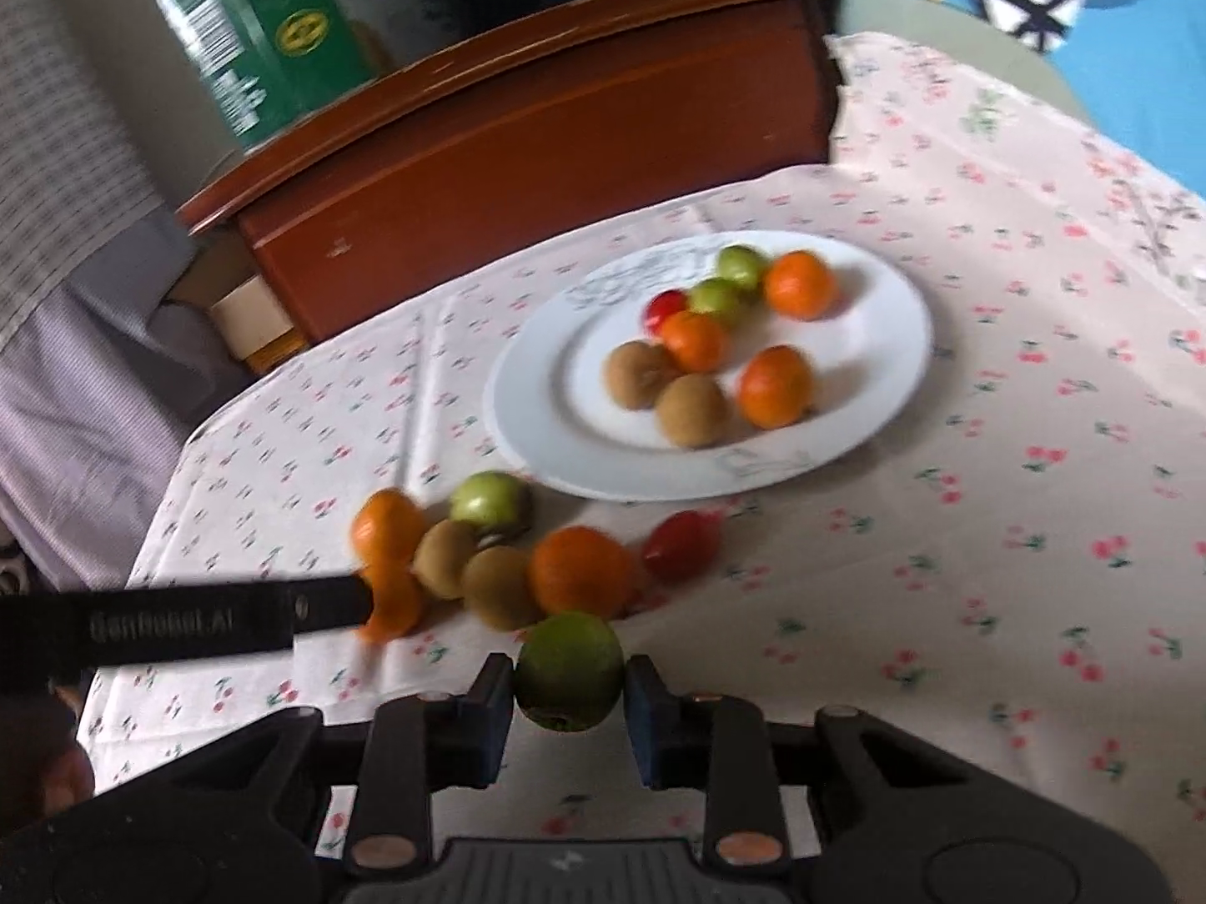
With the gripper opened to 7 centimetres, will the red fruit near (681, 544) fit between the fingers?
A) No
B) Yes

B

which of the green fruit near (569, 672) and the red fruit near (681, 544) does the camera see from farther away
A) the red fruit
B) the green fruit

A

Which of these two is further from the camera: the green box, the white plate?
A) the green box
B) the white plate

A

